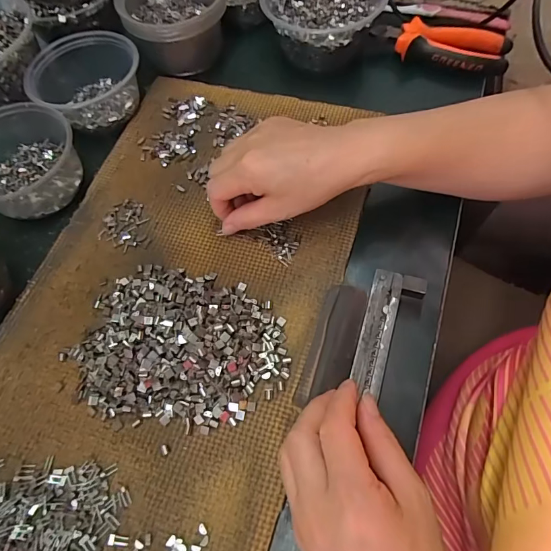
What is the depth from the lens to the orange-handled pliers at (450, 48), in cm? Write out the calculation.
Opposite edges: (370, 29), (509, 52)
Physical size across the view ≈ 16.0 cm
Apparent size = √((509 − 370)² + (52 − 29)²) = 141 px
Focal length ≈ 390 px
Depth = focal length × physical size ÷ apparent size = 390 × 16.0 ÷ 141 = 44.3 cm
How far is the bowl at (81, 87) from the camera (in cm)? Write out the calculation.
Opposite edges: (23, 82), (138, 83)
Physical size across the view ≈ 12.4 cm
Apparent size = √((138 − 23)² + (83 − 82)²) = 115 px
Depth = focal length × physical size ÷ apparent size = 390 × 12.4 ÷ 115 = 42.1 cm
